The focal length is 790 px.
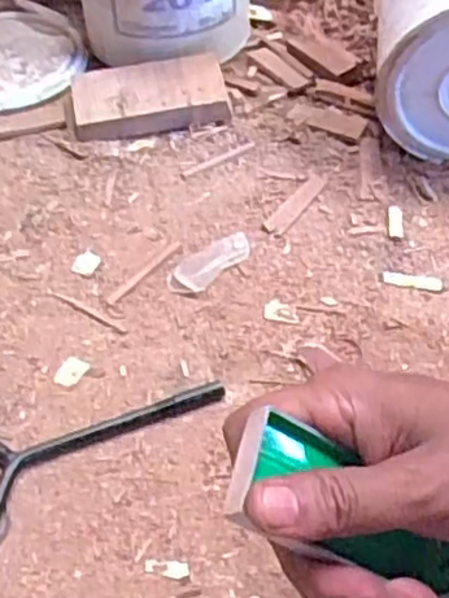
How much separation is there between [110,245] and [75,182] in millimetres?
89

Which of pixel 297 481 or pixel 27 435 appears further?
pixel 27 435

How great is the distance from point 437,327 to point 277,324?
0.119m

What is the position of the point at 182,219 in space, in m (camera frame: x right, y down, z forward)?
(-0.036, -0.068, 0.675)

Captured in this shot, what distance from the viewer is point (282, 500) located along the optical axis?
0.845 feet

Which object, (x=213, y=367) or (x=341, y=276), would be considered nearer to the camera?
(x=213, y=367)

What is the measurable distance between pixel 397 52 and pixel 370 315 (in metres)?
0.215

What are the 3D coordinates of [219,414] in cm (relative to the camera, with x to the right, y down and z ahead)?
(-0.3, 7.8, 54.0)

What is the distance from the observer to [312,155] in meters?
0.730

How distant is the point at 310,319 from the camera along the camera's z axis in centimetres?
59.6

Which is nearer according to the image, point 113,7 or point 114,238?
point 114,238

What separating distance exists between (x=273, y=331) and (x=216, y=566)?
0.180 m

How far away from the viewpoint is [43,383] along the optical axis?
0.559 meters

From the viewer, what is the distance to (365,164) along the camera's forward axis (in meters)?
0.721

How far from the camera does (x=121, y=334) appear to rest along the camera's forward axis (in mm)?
590

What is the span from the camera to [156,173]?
71.0cm

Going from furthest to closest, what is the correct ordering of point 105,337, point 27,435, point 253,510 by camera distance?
point 105,337 > point 27,435 > point 253,510

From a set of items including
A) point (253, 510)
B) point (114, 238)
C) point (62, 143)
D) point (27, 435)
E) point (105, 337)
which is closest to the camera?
point (253, 510)

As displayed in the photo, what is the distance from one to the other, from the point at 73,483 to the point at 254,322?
0.583 ft

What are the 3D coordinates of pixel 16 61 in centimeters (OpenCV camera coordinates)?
(-21.9, -25.0, 82.0)

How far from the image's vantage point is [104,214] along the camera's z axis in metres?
0.678

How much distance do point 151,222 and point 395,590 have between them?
0.449 m

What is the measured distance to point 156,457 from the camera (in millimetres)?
519
